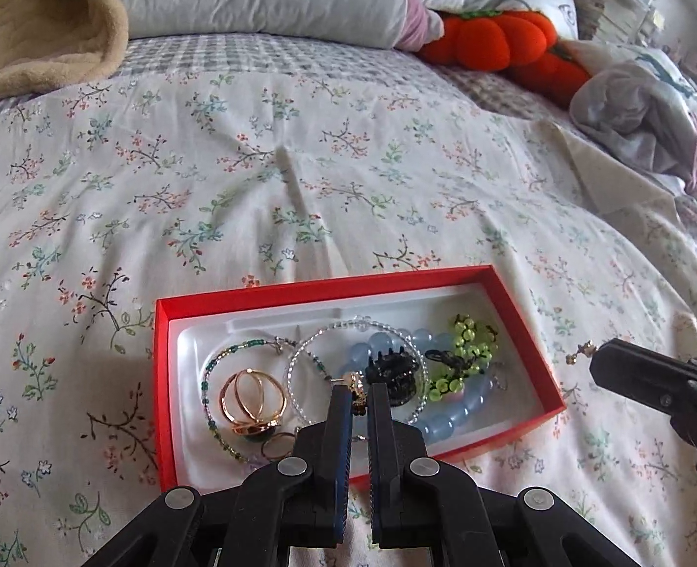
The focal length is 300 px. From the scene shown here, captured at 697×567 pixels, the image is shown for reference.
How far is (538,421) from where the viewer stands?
13.9 centimetres

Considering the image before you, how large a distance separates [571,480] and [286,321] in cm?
20.4

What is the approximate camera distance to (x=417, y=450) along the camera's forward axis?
8.4 cm

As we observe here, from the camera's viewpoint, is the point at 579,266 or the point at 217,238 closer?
the point at 217,238

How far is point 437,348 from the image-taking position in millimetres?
171

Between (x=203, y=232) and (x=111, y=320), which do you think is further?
(x=203, y=232)

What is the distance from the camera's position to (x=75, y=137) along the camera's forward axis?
29.5cm

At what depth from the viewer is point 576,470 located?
18.1 centimetres

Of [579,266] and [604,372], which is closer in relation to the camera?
[604,372]

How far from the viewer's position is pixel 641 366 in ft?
0.347

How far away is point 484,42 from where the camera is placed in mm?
611

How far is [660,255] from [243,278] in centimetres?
51.7

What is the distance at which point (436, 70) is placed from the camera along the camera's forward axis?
69.8cm

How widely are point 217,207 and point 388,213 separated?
14.1 centimetres

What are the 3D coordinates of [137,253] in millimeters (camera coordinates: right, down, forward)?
(-147, -22, 221)

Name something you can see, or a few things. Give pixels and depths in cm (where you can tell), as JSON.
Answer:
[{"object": "red box", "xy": [526, 332], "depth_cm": 17.0}, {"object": "pale blue bead bracelet", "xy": [454, 413]}, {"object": "black clip", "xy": [396, 376]}]

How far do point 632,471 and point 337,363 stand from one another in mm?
236

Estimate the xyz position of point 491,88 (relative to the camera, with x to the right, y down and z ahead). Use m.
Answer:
(0.285, -0.400, 0.618)
